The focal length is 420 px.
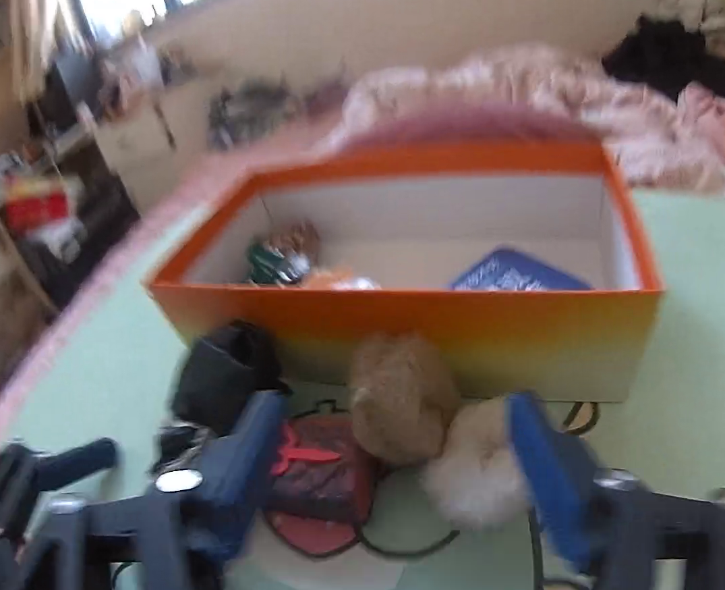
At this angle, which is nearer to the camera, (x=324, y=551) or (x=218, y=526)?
(x=218, y=526)

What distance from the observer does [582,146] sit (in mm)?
187

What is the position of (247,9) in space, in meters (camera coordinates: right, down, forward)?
(-0.442, -1.032, 1.209)

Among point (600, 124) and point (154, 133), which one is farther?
point (154, 133)

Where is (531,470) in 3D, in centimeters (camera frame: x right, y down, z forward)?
(4.0, 4.2, 8.7)

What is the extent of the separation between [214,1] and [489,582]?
68.69 inches

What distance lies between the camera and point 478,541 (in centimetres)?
12.4

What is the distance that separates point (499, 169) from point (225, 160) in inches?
47.53

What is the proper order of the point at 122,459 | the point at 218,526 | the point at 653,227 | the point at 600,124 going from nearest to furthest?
the point at 218,526, the point at 122,459, the point at 653,227, the point at 600,124

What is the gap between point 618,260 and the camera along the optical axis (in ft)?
0.52

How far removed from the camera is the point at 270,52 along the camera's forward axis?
51.50 inches

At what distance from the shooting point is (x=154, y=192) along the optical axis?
137.9 centimetres

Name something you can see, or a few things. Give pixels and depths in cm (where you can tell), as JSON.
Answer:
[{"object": "brown fluffy ball", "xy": [402, 405], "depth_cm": 12.7}, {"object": "white fluffy ball", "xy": [477, 482], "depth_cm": 11.5}, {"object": "blue packet", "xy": [518, 273]}, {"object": "orange box", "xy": [463, 330], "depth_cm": 13.8}]

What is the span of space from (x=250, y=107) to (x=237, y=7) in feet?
1.36

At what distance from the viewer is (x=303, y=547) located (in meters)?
0.14

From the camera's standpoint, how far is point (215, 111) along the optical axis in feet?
4.40

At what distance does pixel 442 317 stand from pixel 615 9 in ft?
4.34

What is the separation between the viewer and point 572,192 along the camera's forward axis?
0.674 ft
